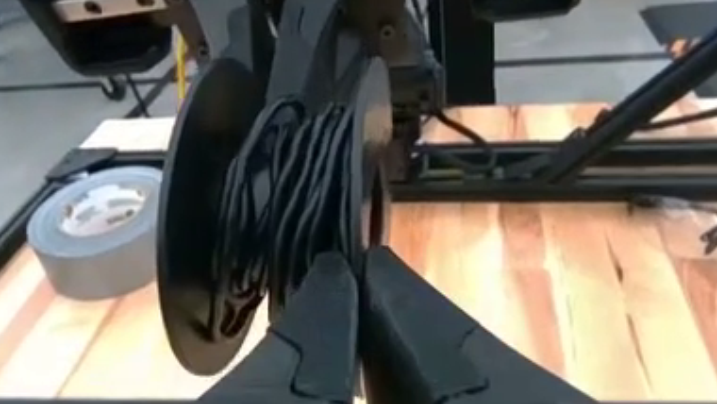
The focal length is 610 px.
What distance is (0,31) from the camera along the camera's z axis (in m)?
3.492

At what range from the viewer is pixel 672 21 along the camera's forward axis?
8.722ft

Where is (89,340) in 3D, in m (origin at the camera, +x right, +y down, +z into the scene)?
(-0.214, 0.110, 0.473)

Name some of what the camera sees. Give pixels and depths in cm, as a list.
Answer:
- flat dark spool (242, 233): 11.6 cm

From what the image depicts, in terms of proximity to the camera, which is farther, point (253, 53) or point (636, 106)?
point (636, 106)

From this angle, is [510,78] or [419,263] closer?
[419,263]

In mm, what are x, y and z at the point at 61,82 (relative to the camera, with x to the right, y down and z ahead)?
(-1427, -574, 2790)

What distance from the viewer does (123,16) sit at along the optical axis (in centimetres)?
21.4

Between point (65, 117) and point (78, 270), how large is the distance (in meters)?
2.276

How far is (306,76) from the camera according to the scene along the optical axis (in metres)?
0.151

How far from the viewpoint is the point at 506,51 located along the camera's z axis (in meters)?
2.603

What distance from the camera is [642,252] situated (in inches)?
19.81

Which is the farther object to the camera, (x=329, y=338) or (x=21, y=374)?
(x=21, y=374)

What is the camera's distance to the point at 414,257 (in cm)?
51.9

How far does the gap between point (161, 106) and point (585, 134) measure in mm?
2247

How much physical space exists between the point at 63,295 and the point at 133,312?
76mm

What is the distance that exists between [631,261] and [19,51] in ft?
11.402

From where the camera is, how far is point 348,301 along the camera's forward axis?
0.082 m
